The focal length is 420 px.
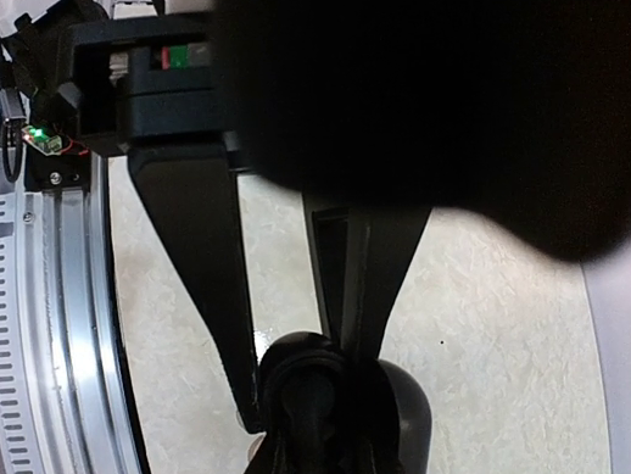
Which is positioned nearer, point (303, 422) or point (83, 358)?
point (303, 422)

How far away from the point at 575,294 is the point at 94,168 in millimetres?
717

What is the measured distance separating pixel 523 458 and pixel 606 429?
9.74 inches

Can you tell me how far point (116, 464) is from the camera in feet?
1.000

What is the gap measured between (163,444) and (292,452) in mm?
312

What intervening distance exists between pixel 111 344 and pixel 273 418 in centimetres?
30.4

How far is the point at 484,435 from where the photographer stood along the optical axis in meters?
0.459

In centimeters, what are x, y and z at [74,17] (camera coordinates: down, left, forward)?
(-17.1, 18.9, 25.7)

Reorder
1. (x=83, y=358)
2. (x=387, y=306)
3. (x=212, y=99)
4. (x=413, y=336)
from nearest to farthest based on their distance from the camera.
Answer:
1. (x=212, y=99)
2. (x=387, y=306)
3. (x=83, y=358)
4. (x=413, y=336)

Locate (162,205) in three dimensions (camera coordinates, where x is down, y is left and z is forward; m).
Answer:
(-0.006, 0.029, 0.076)

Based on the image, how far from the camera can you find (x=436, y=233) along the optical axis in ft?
1.679

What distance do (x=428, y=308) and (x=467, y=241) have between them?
0.118 m

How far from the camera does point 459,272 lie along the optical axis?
51.0 cm

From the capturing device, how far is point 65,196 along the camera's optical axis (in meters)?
0.352

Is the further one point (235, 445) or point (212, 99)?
point (235, 445)

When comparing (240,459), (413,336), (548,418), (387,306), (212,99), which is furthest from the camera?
(548,418)

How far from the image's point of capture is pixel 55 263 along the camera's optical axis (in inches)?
13.11

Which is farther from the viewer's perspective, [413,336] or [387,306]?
[413,336]

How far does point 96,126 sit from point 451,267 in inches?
18.93

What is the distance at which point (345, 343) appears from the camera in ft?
0.338

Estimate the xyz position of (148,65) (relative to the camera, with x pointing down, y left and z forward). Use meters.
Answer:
(-0.034, 0.033, 0.072)

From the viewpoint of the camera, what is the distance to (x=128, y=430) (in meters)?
0.319

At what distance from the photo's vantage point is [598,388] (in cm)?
57.4
